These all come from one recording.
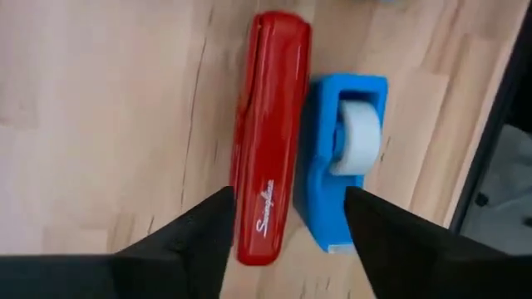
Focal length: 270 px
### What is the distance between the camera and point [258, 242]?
17.1cm.

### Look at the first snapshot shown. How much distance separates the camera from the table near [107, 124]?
19.7cm.

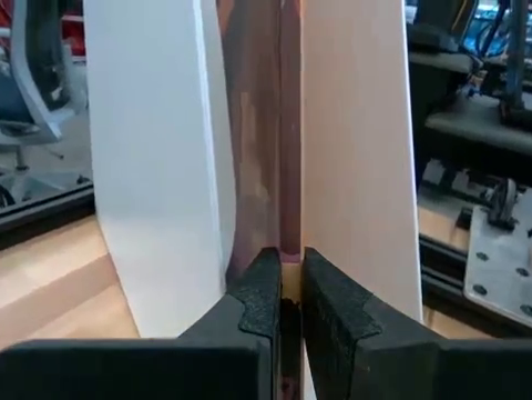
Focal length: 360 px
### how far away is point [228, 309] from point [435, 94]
57.6cm.

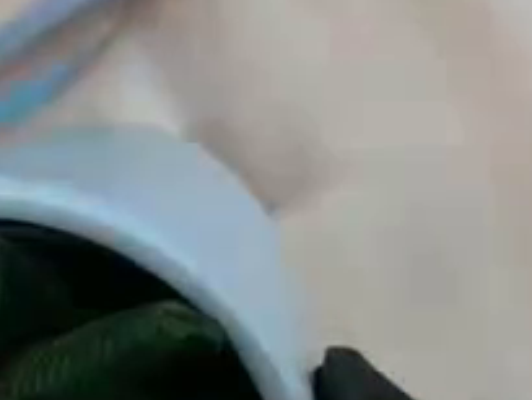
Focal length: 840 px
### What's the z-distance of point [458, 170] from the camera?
24.0cm.

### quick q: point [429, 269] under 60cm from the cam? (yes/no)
Yes.

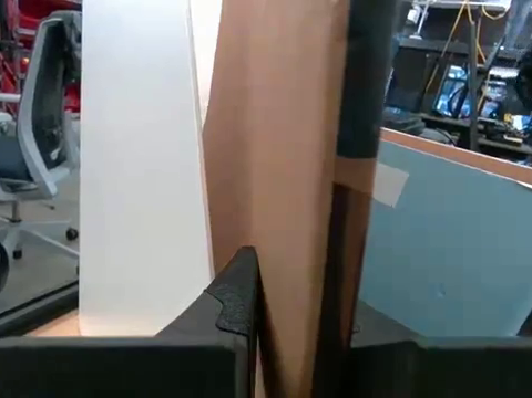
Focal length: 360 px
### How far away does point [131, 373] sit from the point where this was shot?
3.3cm.

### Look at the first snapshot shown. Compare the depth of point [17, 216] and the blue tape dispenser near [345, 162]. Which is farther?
Point [17, 216].

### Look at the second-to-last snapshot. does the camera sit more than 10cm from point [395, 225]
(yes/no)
Yes.

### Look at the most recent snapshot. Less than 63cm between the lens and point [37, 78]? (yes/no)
No.

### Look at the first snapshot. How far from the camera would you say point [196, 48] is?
19.6cm.

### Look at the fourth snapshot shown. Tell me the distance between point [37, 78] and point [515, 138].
299.0cm.

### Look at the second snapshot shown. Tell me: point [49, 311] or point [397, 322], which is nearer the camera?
Point [397, 322].

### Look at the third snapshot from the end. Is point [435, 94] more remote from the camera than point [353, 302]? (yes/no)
Yes.

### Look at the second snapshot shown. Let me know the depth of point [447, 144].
55.6cm.

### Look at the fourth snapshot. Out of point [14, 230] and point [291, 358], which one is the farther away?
Point [14, 230].

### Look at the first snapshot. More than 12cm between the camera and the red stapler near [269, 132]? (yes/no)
Yes.

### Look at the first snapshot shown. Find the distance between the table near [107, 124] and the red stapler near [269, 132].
12.4cm.

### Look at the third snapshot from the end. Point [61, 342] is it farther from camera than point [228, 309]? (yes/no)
No.

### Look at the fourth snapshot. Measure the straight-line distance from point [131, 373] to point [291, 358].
4.7cm.

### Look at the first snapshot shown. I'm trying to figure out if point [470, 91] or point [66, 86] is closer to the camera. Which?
Point [66, 86].

